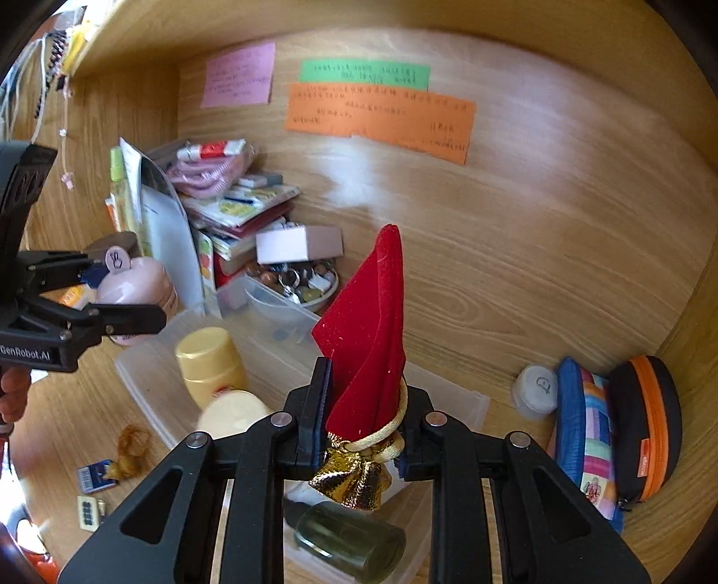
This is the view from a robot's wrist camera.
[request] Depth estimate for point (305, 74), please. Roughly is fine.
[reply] 23 cm
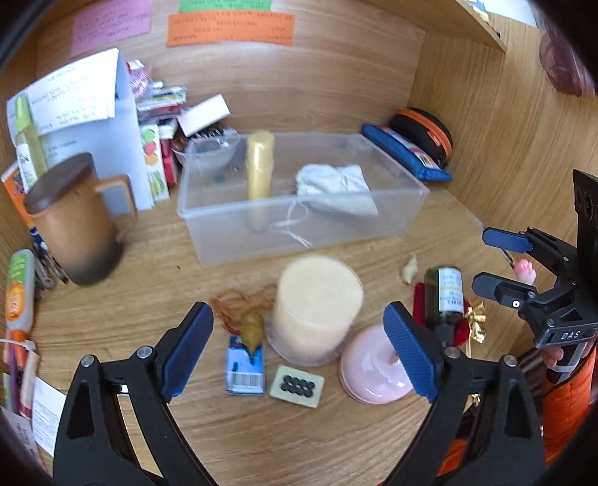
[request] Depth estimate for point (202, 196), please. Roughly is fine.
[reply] 29 cm
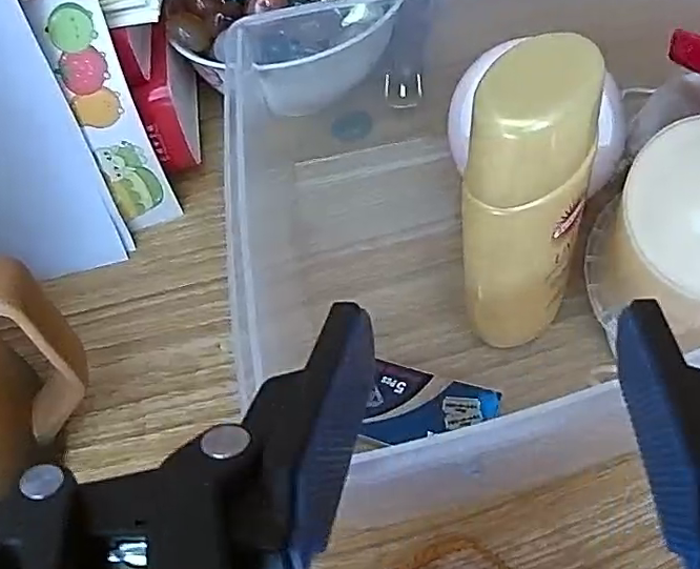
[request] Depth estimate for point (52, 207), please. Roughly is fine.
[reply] 23 cm
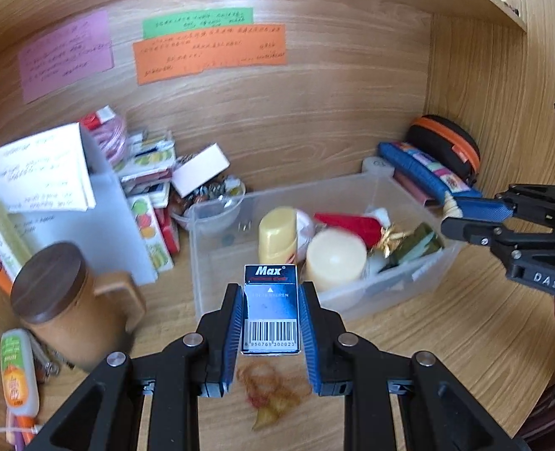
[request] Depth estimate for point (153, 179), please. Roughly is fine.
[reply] 25 cm
